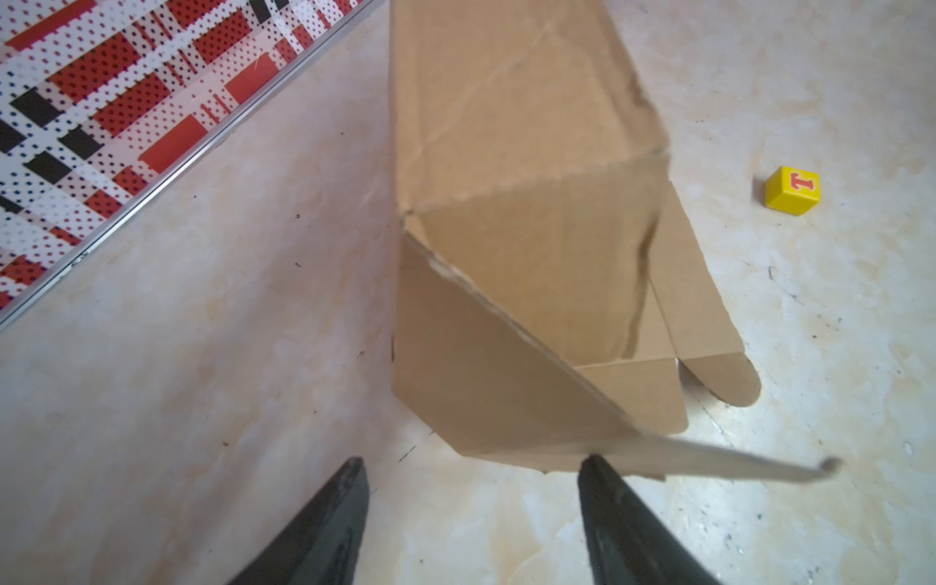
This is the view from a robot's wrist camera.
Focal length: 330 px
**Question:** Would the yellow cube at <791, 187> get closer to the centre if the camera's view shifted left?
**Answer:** no

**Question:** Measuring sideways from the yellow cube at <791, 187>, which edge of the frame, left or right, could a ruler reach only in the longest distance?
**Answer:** left

